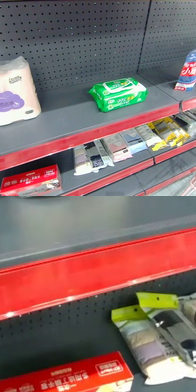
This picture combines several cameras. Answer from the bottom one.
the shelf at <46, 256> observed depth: 249 millimetres
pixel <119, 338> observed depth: 768 millimetres
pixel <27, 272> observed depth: 243 millimetres
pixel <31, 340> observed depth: 743 millimetres
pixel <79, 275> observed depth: 264 millimetres
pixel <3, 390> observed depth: 481 millimetres
